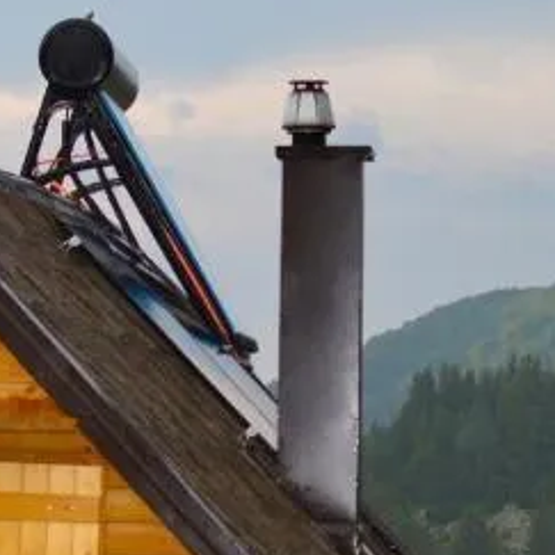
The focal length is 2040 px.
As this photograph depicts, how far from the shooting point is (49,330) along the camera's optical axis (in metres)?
12.1

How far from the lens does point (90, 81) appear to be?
1986cm

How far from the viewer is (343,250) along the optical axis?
47.7ft

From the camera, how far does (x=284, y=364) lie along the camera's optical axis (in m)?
14.4

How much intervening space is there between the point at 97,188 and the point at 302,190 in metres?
5.64

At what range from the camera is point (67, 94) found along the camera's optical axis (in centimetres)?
2000

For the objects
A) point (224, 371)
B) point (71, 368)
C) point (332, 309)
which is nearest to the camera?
point (71, 368)

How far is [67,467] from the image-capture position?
12308mm

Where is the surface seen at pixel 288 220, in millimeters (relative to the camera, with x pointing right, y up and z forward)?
(82, 406, 14594)

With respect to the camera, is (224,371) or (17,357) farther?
(224,371)

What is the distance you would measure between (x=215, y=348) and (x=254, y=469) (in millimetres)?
4238

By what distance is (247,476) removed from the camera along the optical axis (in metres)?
14.2

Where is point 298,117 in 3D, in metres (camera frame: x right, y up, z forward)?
(0.15, 1.15, 14.75)

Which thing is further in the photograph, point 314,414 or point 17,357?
point 314,414

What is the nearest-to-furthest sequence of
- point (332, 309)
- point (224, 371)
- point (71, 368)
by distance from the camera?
point (71, 368)
point (332, 309)
point (224, 371)

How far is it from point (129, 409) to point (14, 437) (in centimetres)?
81

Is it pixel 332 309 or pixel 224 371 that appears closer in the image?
pixel 332 309

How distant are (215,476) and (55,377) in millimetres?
1469

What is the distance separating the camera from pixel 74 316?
13802 millimetres

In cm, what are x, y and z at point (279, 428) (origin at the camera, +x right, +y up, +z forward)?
(2, -111, 1505)

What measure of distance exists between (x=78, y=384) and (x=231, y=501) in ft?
4.49

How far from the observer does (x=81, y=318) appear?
46.0 feet

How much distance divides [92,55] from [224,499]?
8.26 m
